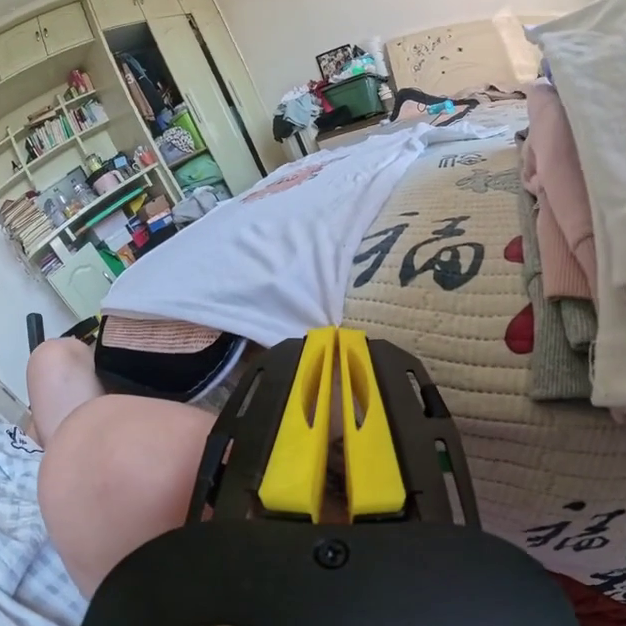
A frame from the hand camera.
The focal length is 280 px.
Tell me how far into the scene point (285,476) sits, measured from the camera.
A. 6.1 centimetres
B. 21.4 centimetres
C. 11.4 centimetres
A. 6.1 centimetres
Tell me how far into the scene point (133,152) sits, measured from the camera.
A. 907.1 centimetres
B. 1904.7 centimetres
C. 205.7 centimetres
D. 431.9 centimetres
C. 205.7 centimetres
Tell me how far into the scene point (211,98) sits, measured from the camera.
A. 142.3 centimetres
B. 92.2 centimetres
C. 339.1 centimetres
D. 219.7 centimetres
D. 219.7 centimetres
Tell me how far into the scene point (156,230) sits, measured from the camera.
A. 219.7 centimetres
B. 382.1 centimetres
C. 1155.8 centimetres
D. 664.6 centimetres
A. 219.7 centimetres
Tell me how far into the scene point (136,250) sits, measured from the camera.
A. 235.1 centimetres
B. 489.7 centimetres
A. 235.1 centimetres
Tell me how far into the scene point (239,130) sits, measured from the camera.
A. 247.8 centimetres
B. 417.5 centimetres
A. 247.8 centimetres
